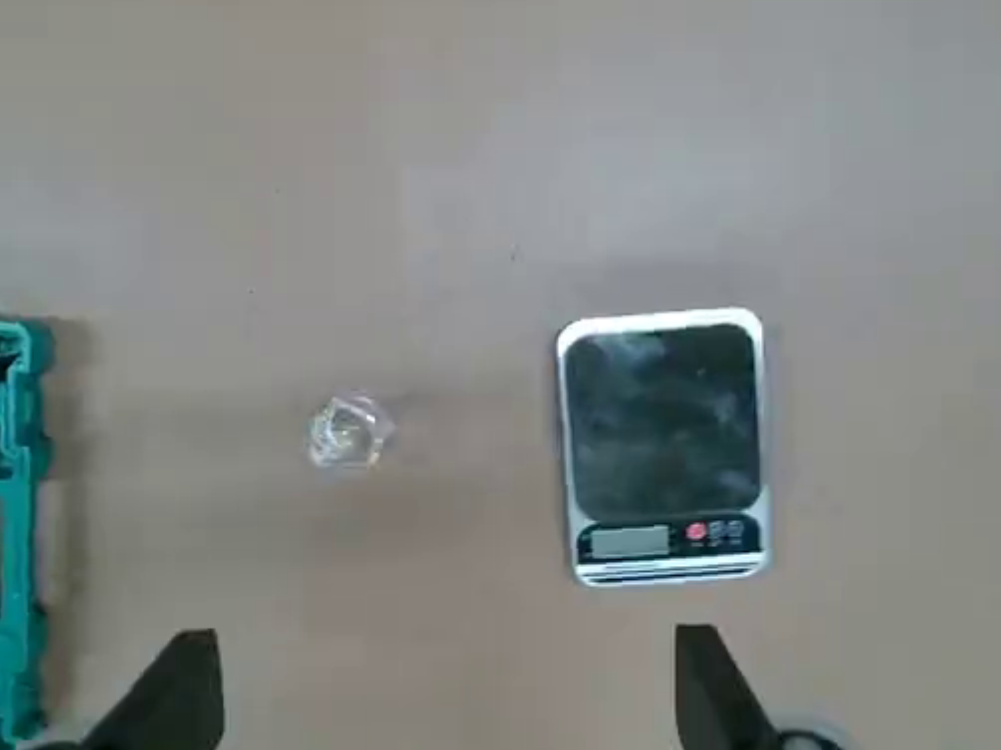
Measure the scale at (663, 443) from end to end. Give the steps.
True span ≈ 20.4 cm
Endpoints: (657, 313), (673, 582)
Apparent span = √((673 − 657)² + (582 − 313)²) = 269 px
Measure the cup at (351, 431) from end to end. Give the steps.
True span ≈ 6.4 cm
Endpoints: (310, 431), (393, 431)
Apparent span = 393 − 310 = 83 px
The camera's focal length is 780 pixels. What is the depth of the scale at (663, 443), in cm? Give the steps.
Distance = focal length × true span ÷ apparent span = 780 × 20.4 ÷ 269 = 59.2 cm
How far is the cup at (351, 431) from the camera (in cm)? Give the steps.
Distance = focal length × true span ÷ apparent span = 780 × 6.4 ÷ 83 = 60.1 cm
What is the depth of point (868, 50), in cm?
55.3
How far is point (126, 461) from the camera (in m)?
0.595
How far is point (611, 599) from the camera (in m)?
0.603
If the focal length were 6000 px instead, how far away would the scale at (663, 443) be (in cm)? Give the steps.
Distance = focal length × true span ÷ apparent span = 6000 × 20.4 ÷ 269 = 455.0 cm
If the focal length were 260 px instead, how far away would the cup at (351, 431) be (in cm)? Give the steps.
Distance = focal length × true span ÷ apparent span = 260 × 6.4 ÷ 83 = 20.0 cm
